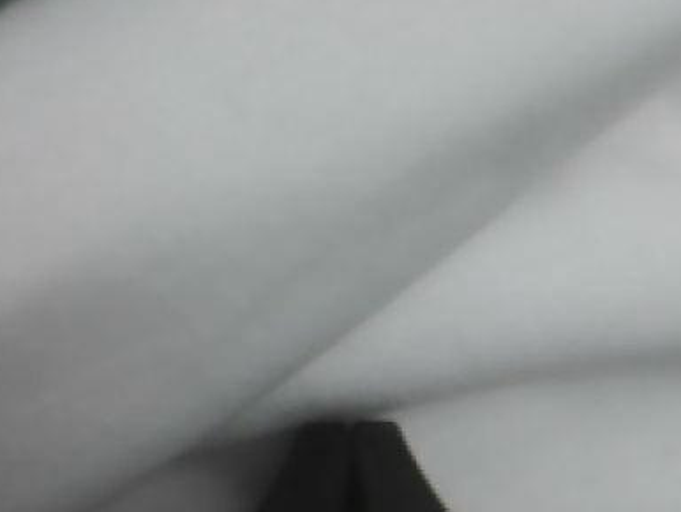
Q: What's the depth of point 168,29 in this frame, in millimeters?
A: Approximately 98 millimeters
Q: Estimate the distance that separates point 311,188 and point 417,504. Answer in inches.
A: Approximately 1.5 inches
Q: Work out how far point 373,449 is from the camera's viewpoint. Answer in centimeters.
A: Approximately 10.6 centimeters
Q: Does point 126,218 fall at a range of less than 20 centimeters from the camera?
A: Yes
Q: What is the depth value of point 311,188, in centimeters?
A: Approximately 10.4 centimeters
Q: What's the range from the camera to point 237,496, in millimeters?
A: Approximately 117 millimeters
